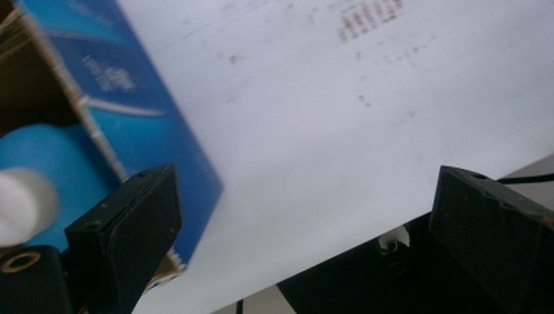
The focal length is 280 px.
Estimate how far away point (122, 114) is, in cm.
17.3
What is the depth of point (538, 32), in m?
0.306
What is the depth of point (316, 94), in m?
0.304
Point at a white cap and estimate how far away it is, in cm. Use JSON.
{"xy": [29, 199], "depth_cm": 12.3}
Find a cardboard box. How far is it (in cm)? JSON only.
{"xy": [80, 76], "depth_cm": 14.8}
